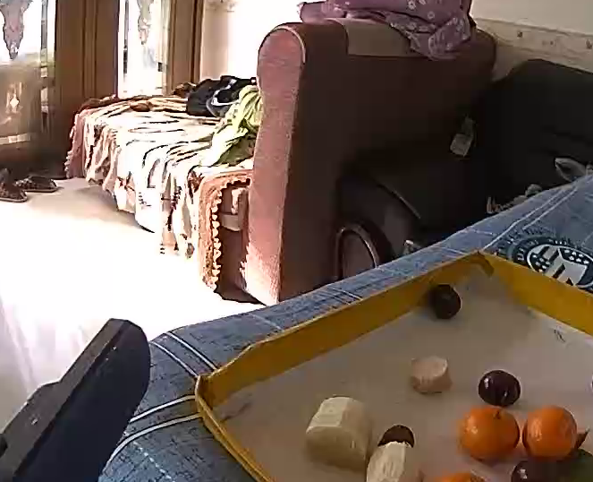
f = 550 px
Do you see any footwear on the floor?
Yes, on the left.

I want the one farther from the camera, point (291, 465) or point (146, 114). Answer in a sentence.
The farther one is point (146, 114).

Estimate the distance between the camera and point (114, 118). Tell me briefly.
Estimated at 239.1 cm.

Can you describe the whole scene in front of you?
A shallow tray holding orange fruits, dark round fruits and pale chunks sits on a blue cloth. Behind it is a reddish-brown sofa with a patterned cover and some clothes on it, in a brightly lit room.

Give me the depth of point (216, 434). Tell me briefly.
29.8 cm or so.

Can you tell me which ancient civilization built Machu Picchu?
Machu Picchu was built by the Inca in the 15th century.

Is the yellow-rimmed tray at (294, 339) in front of point (328, 191), as seen from the camera? Reply YES or NO.
YES

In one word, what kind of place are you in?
Home

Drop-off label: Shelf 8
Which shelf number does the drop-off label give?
Shelf 8

